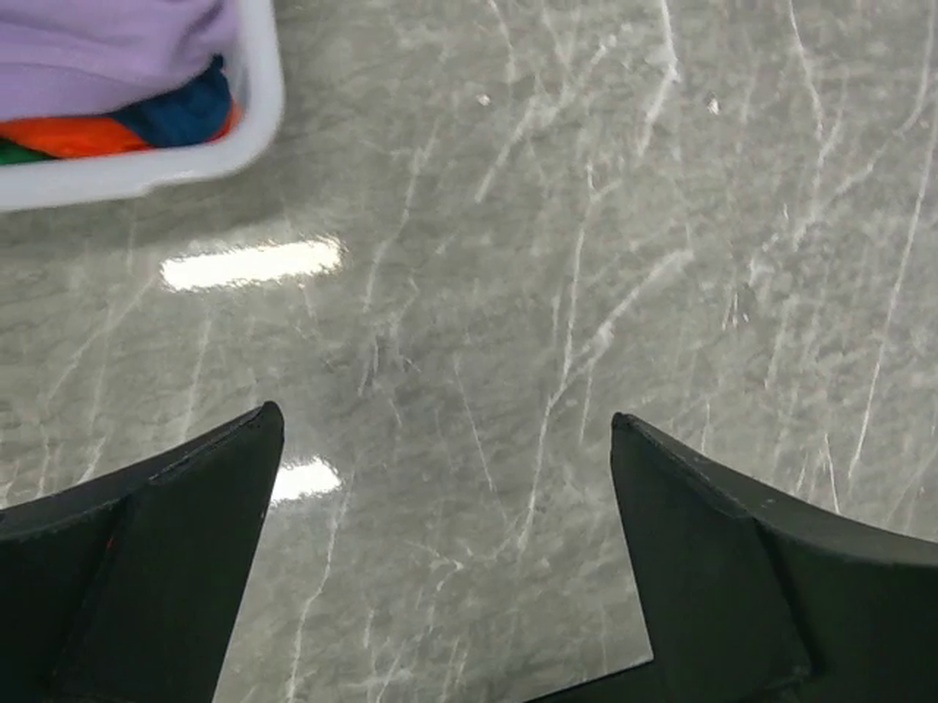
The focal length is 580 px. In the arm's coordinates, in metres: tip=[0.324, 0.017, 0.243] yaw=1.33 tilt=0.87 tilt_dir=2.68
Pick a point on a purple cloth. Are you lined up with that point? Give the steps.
Purple cloth: pixel (76, 57)
Spot straight below the gripper: (372, 368)
Error right in the image ≈ -0.129 m
Error up in the image ≈ 0.134 m
Image right, in the arm's axes = (cos(yaw), sin(yaw)) = (cos(1.33), sin(1.33)) = (0.238, 0.971)
Image up, in the arm's axes = (-sin(yaw), cos(yaw)) = (-0.971, 0.238)
Move = error right × image right + error up × image up = -0.129 × (0.238, 0.971) + 0.134 × (-0.971, 0.238) = (-0.161, -0.093) m
Goal = tip + move = (0.324, 0.017) + (-0.161, -0.093) = (0.163, -0.076) m
Distance to move = √((-0.161)² + (-0.093)²) = 0.186 m
Lined up (within 0.02 m)? 0.186 ≥ 0.02, so no
